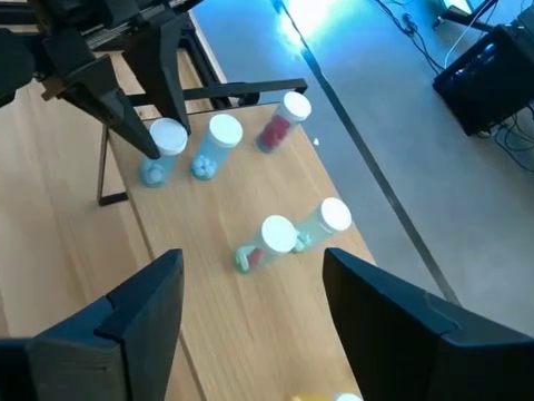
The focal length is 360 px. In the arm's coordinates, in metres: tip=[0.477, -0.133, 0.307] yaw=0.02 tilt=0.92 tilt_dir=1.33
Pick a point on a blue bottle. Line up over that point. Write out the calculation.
Blue bottle: pixel (224, 135)
Spot straight below the gripper: (136, 362)
Offset right in the image ≈ 0.023 m
Offset up in the image ≈ 0.137 m
Image right, in the arm's axes = (cos(yaw), sin(yaw)) = (cos(0.02), sin(0.02)) = (1.000, 0.020)
Image up, in the arm's axes = (-sin(yaw), cos(yaw)) = (-0.020, 1.000)
Move = offset right × image right + offset up × image up = 0.023 × (1.000, 0.020) + 0.137 × (-0.020, 1.000) = (0.020, 0.137) m
Target = tip + move = (0.477, -0.133) + (0.020, 0.137) = (0.497, 0.004) m
Distance to move = √(0.020² + 0.137²) = 0.138 m
Lined up before moving (within 0.02 m)? 0.138 ≥ 0.02, so no
